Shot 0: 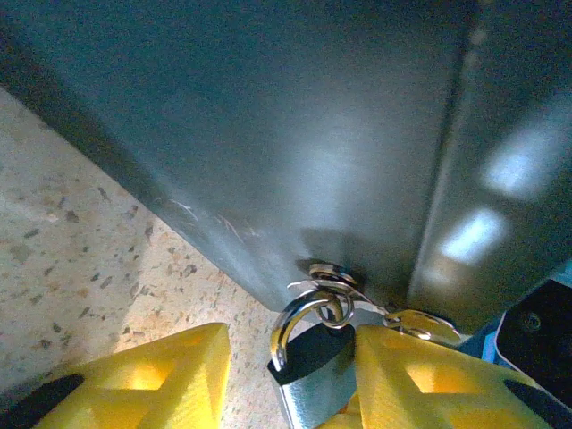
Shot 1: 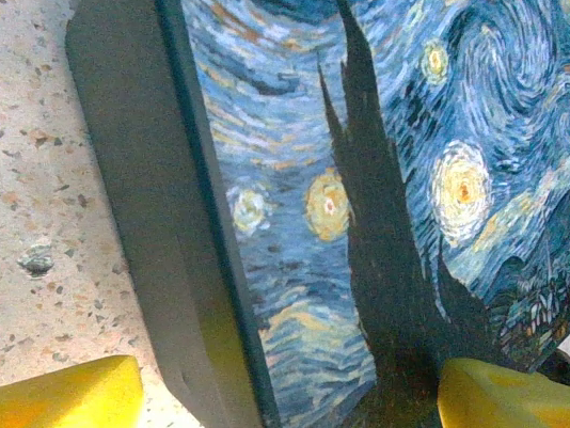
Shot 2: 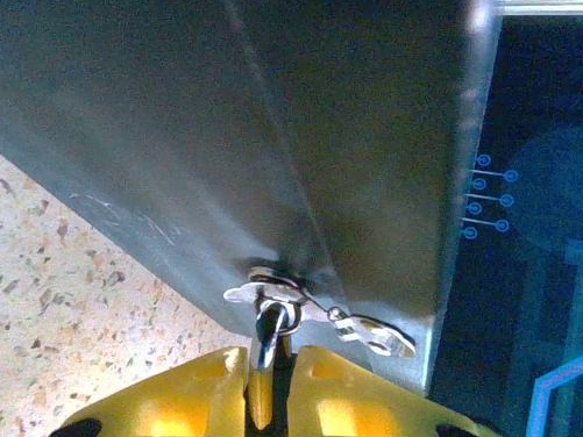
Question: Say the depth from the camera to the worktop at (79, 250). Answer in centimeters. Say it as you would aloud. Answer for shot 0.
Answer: Seven centimetres

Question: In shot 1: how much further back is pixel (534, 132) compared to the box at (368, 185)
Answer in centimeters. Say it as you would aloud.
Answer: Four centimetres

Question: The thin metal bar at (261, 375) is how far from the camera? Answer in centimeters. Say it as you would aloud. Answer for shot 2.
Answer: Nine centimetres

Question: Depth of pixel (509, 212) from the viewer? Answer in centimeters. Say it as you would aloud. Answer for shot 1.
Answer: Eleven centimetres

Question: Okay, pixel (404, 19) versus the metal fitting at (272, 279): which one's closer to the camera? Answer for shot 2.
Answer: Pixel (404, 19)

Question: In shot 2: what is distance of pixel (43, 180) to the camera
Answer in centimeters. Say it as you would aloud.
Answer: Nine centimetres

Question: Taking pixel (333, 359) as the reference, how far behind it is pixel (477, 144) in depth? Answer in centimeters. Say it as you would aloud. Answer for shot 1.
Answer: Two centimetres

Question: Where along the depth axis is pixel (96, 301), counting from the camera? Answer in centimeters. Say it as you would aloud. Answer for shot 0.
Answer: Seven centimetres

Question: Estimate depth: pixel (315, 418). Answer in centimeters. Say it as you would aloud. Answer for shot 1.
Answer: Seven centimetres

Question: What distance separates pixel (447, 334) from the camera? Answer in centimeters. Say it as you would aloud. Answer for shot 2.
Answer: Sixty-six centimetres

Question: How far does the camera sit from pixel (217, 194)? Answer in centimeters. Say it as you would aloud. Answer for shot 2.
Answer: Eight centimetres

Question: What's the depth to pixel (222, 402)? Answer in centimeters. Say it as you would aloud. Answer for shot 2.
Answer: Seven centimetres

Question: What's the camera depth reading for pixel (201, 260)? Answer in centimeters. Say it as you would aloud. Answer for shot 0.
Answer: Eleven centimetres

